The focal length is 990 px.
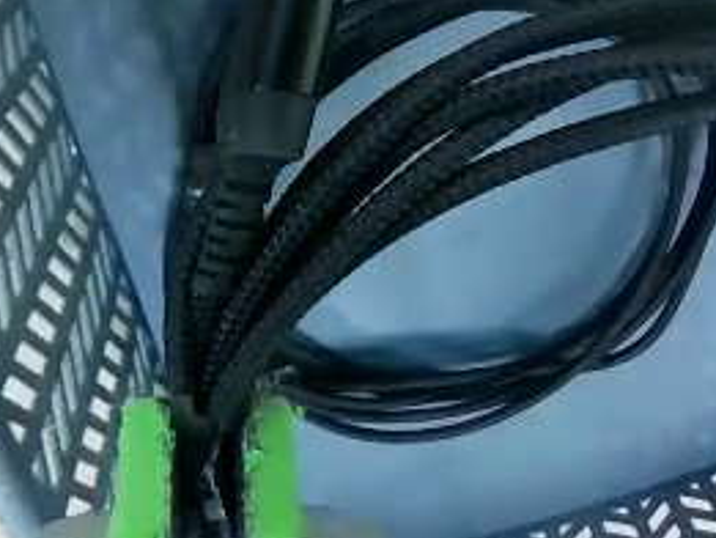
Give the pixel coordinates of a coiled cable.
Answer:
[629, 193]

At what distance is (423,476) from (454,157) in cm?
24.6

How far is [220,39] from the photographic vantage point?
0.262 m

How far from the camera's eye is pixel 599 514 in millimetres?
372

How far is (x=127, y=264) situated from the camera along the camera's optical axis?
296 mm

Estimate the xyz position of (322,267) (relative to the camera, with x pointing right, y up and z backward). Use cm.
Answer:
(-0.5, 0.0, -13.1)

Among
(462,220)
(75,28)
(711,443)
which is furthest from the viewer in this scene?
(711,443)

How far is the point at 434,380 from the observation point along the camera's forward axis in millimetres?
327

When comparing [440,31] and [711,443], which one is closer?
[440,31]

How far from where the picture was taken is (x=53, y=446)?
0.207 metres

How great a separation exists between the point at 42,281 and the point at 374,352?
133 millimetres

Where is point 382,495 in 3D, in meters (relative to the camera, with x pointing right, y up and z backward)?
(0.010, -0.083, -0.359)

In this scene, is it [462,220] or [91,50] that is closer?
[91,50]

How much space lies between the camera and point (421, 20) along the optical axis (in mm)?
249

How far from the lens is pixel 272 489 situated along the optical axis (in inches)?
4.98

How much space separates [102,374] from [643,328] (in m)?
0.173

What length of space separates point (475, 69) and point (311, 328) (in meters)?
0.199

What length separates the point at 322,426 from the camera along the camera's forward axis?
1.051ft
